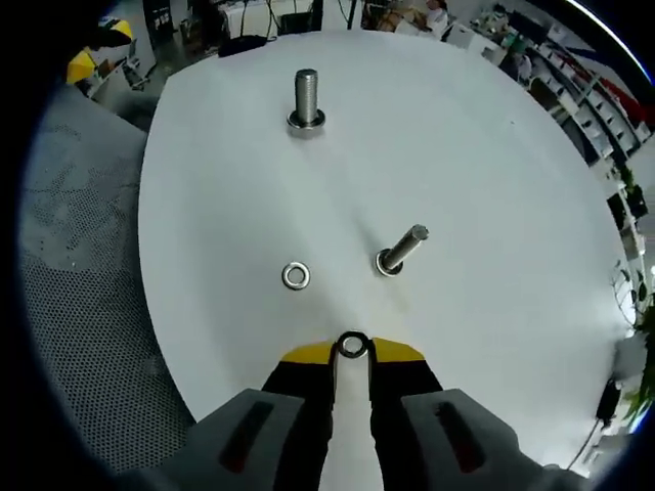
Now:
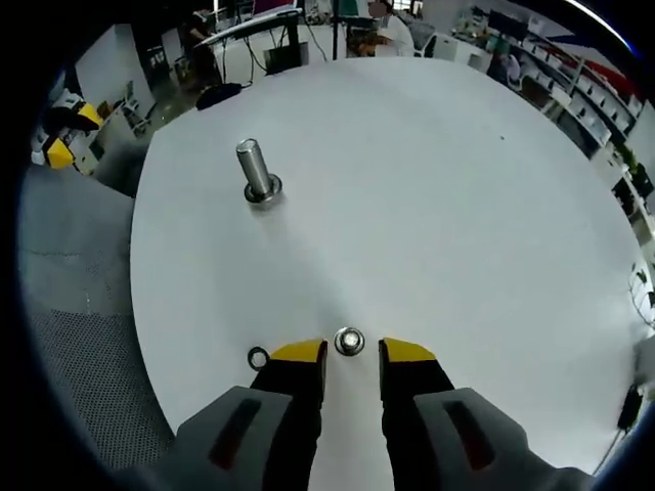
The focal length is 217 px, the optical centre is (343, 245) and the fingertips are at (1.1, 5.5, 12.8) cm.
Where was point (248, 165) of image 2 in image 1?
[302, 92]
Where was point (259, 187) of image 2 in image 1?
[304, 116]
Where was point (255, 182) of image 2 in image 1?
[302, 110]
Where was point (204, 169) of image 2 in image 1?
[234, 102]
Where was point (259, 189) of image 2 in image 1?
[303, 118]
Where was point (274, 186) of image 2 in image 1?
[318, 119]
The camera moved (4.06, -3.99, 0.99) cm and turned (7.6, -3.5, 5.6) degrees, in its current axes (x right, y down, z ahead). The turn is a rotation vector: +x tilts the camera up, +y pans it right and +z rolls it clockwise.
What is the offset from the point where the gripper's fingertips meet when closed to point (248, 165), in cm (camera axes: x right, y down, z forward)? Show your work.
Match in image 1: (302, 92)
Lens distortion: significant, but it mostly cancels in the depth
Corrected for the turn = (302, 92) rotated by (-7.6, 3.5, -5.6) degrees = (306, 136)
Parallax in x = 306 − 248 = 58 px
Pixels from centre = 306 − 343 = -37 px
Depth = (focal length × move right − pixels from centre × move ahead) ÷ parallax = (217 × 4.06 − (-37) × 0.99) ÷ 58 = (881.02 − (-36.63)) ÷ 58 = 917.65 ÷ 58 = 15.8 cm
Right of the camera ≈ -7.9 cm
Down from the camera ≈ -6.6 cm
Offset = (right, down, depth) − fingertips = (-7.9, -6.6, 15.8) − (1.1, 5.5, 12.8) = (-9.0, -12.1, 3.0) cm
If I closed now, would that point be between the fingertips? no
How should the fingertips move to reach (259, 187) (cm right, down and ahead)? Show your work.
Match in image 1: (304, 116)
Lens distortion: significant, but it mostly cancels in the depth
Corrected for the turn = (304, 116) rotated by (-7.6, 3.5, -5.6) degrees = (309, 157)
Parallax in x = 309 − 259 = 50 px
Pixels from centre = 309 − 343 = -34 px
Depth = (focal length × move right − pixels from centre × move ahead) ÷ parallax = (217 × 4.06 − (-34) × 0.99) ÷ 50 = (881.02 − (-33.66)) ÷ 50 = 914.68 ÷ 50 = 18.3 cm
Right of the camera ≈ -7.7 cm
Down from the camera ≈ -5.3 cm
Offset = (right, down, depth) − fingertips = (-7.7, -5.3, 18.3) − (1.1, 5.5, 12.8) = (-8.8, -10.8, 5.5) cm
If I closed now, would that point be between the fingertips? no
